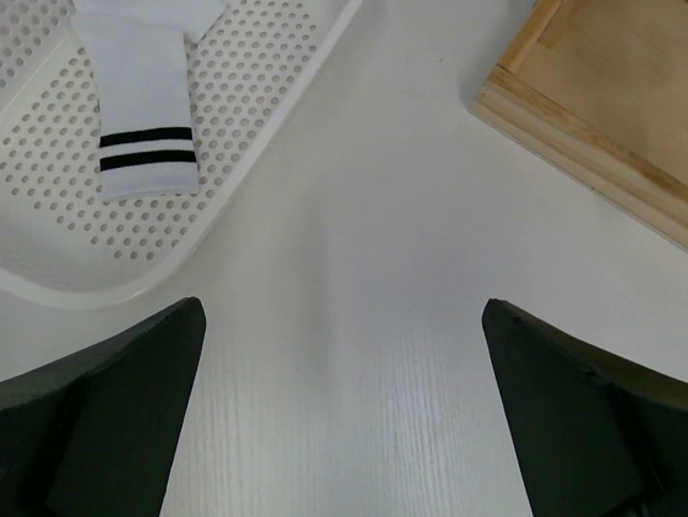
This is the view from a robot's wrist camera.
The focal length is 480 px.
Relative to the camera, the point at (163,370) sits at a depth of 11.6 centimeters.
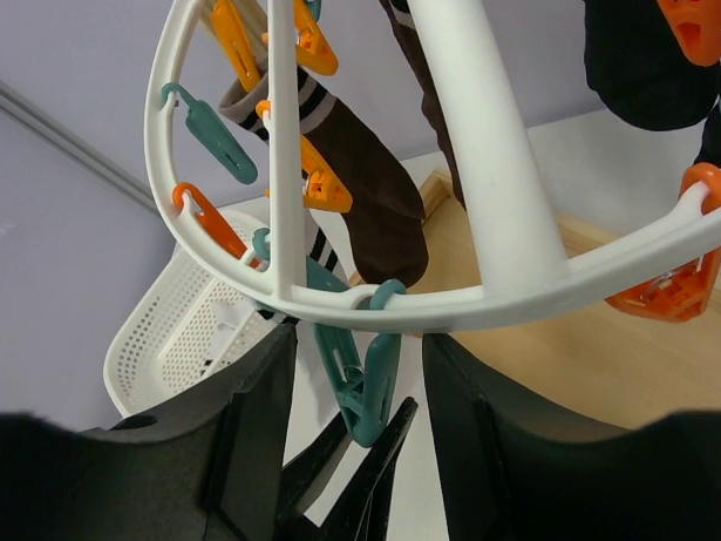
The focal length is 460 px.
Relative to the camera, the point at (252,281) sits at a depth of 16.1 centimeters.
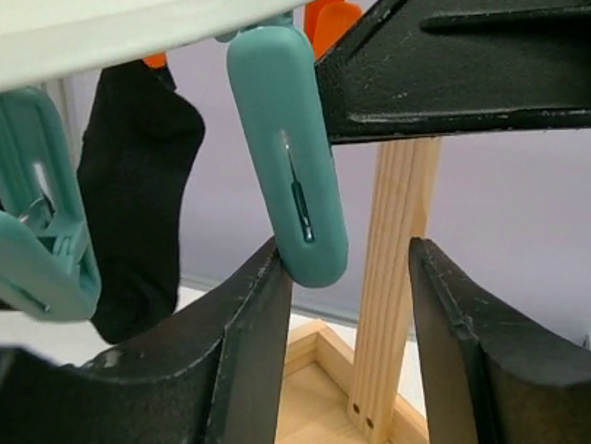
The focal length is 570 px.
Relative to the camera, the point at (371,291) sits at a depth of 47.2 centimeters.
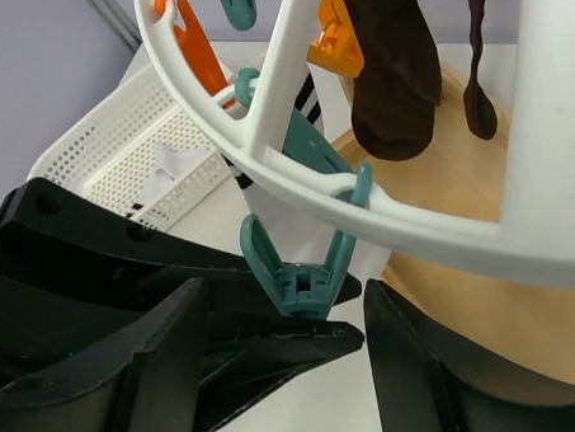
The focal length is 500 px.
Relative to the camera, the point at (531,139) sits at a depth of 11.3 centimeters.
